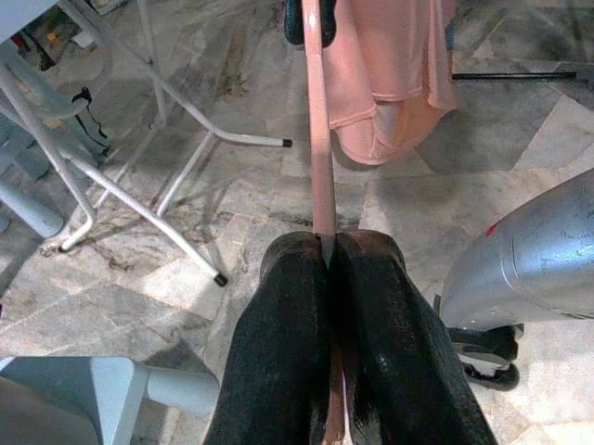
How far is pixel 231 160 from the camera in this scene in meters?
1.261

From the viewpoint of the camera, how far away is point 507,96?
1150mm

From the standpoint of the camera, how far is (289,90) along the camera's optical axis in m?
1.410

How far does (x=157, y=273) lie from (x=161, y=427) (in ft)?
1.324

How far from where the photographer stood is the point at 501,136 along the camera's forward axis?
1.067 m

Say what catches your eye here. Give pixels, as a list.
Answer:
- thin pink hanger (321,138)

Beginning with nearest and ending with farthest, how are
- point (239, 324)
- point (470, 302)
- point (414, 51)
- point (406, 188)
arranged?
point (239, 324) → point (470, 302) → point (414, 51) → point (406, 188)

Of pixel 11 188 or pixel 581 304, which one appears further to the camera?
pixel 11 188

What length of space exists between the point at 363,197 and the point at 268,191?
11.40 inches

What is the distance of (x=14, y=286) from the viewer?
1.168 meters

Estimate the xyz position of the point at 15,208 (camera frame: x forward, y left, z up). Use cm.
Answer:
(114.6, 87.4, 4.2)

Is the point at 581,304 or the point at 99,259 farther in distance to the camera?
the point at 99,259

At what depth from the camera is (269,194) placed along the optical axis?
3.727ft

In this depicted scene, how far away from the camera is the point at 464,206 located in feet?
3.162

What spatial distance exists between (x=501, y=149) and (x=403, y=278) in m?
1.138

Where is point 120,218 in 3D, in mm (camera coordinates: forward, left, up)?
(1230, 589, 11)

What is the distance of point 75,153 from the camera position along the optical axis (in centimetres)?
84.4

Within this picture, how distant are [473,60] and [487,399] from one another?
1.081 m
